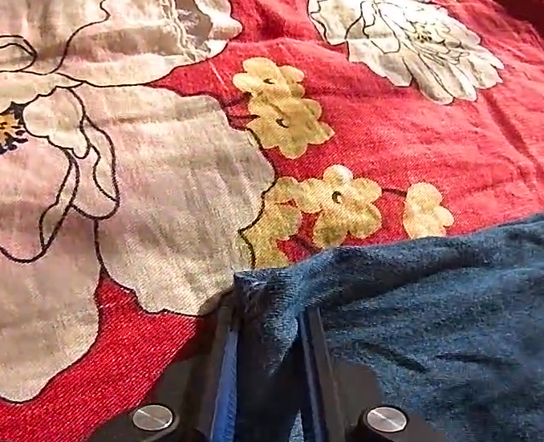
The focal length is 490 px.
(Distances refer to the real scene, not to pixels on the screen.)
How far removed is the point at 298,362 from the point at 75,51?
119 mm

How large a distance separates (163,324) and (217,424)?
42 mm

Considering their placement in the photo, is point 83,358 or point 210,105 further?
point 210,105

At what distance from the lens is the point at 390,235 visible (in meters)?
0.147

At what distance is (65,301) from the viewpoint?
0.109m

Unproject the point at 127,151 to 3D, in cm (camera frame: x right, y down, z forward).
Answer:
(-4.1, -1.9, 13.4)

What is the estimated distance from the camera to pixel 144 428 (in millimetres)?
73

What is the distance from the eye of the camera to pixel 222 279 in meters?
0.125

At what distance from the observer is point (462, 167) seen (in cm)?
17.5

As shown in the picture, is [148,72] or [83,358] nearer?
[83,358]

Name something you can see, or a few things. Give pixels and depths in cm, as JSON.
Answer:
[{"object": "red floral bedspread", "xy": [25, 15], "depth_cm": 15.0}]

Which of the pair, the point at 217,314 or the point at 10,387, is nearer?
the point at 10,387

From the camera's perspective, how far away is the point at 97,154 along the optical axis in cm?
13.0

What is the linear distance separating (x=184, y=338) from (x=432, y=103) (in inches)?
5.66

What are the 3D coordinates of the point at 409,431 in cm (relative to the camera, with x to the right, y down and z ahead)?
(2.2, 3.4, 7.3)

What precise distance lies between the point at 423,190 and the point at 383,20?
99 mm

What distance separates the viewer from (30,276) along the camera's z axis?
10.8 centimetres

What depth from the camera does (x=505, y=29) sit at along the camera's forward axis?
0.865 feet
